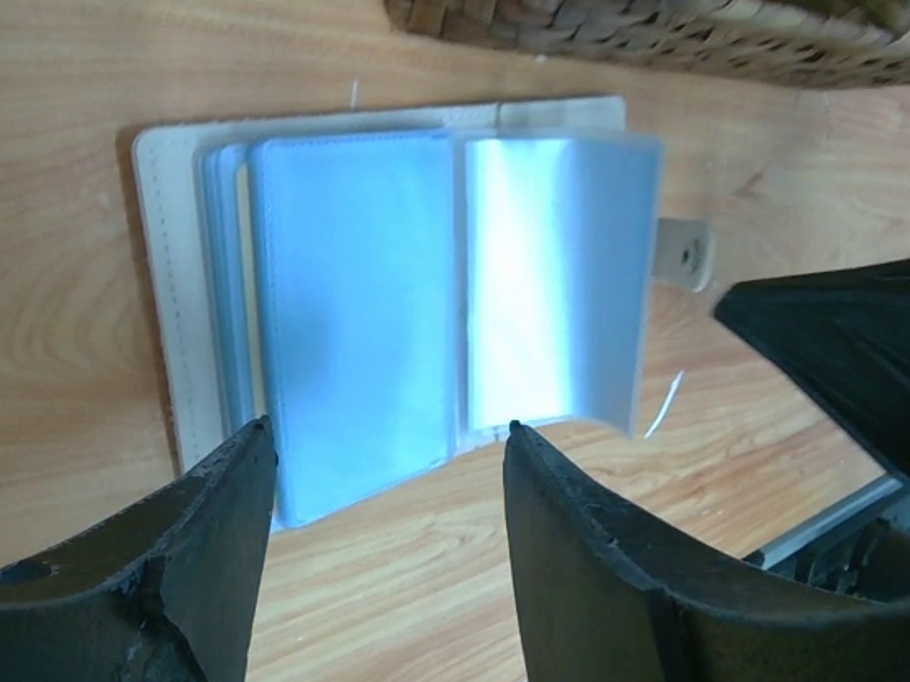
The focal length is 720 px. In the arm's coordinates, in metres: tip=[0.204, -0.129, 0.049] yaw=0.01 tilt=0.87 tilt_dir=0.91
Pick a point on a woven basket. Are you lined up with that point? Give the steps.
Woven basket: at (721, 18)
Spot straight below the gripper: (315, 397)
Gap right in the image ≈ 0.054 m
Gap up in the image ≈ 0.083 m
Image right, in the arm's axes = (cos(yaw), sin(yaw)) = (cos(0.01), sin(0.01)) = (1.000, 0.010)
Image up, in the arm's axes = (-sin(yaw), cos(yaw)) = (-0.010, 1.000)
Move = gap right × image right + gap up × image up = 0.054 × (1.000, 0.010) + 0.083 × (-0.010, 1.000) = (0.053, 0.084) m
New position = tip + move = (0.204, -0.129) + (0.053, 0.084) = (0.257, -0.045) m
Distance to move = √(0.053² + 0.084²) = 0.099 m
Lined up (within 0.02 m)? 0.099 ≥ 0.02, so no
